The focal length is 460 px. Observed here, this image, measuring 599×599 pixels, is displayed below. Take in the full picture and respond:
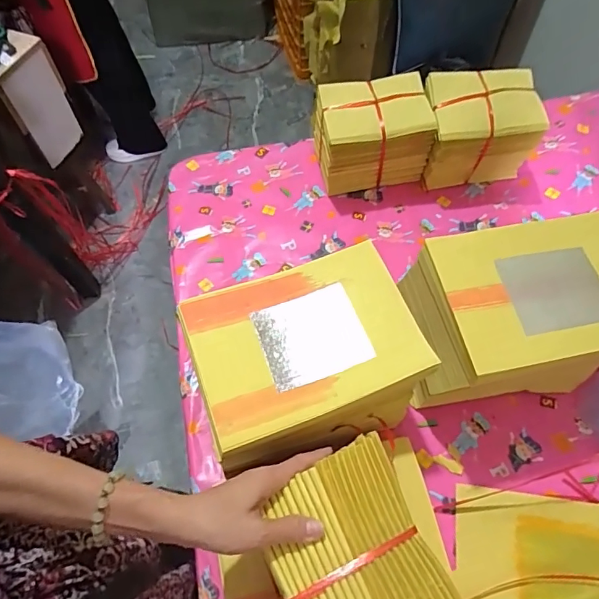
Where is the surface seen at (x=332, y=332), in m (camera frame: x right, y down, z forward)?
(0.035, 0.035, 0.492)

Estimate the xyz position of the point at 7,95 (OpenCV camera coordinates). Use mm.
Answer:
(-750, -525, 1181)

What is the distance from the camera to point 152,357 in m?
1.454

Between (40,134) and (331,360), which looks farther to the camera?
(40,134)

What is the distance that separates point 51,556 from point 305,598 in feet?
0.681

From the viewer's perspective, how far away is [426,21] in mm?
1244

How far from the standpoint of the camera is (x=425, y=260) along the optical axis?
0.507m

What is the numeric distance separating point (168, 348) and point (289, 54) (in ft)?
4.330

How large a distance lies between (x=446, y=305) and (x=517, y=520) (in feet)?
0.941

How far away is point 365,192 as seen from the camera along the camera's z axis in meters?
0.778

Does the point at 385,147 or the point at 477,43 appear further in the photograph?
the point at 477,43

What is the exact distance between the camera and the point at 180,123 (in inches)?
73.11

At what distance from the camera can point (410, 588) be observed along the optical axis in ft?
1.241

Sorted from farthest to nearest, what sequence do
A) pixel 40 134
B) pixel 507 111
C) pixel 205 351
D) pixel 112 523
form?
pixel 40 134
pixel 507 111
pixel 205 351
pixel 112 523

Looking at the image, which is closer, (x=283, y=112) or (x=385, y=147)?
(x=385, y=147)

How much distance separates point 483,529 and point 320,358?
29.9cm

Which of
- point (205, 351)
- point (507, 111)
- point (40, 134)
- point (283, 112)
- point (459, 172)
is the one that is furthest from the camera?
point (283, 112)

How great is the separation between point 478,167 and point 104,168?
1490mm

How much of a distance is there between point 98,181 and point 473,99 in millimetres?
1443

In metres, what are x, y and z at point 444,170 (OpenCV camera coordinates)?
(0.231, -0.206, 0.732)

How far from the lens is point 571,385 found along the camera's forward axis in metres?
0.613

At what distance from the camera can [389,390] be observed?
0.471 metres

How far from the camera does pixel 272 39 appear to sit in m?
2.011
